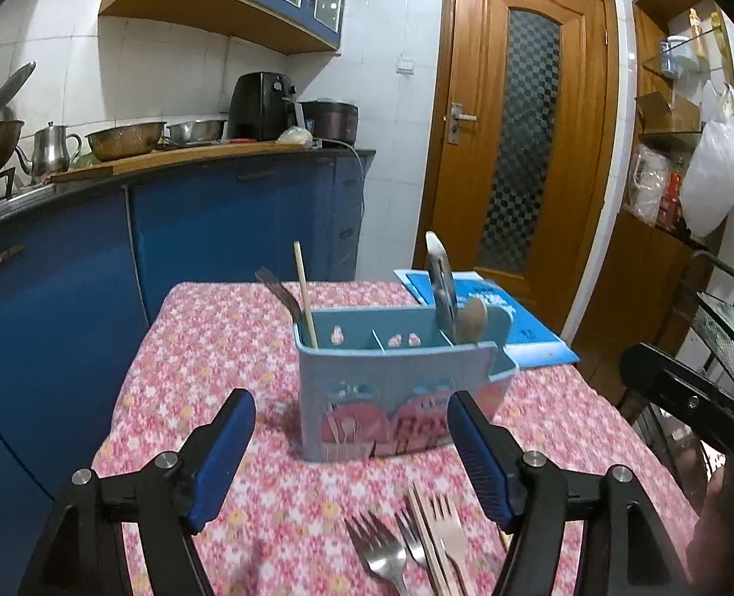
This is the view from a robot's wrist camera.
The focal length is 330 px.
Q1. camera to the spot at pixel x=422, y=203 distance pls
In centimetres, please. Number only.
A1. 150.9

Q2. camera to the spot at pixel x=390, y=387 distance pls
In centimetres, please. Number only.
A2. 22.1

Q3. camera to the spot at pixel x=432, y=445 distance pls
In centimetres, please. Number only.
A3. 26.7

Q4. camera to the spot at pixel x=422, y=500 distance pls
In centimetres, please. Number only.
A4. 21.4

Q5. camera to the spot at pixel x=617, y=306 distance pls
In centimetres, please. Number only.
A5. 103.8

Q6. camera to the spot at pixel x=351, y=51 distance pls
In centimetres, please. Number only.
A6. 127.8

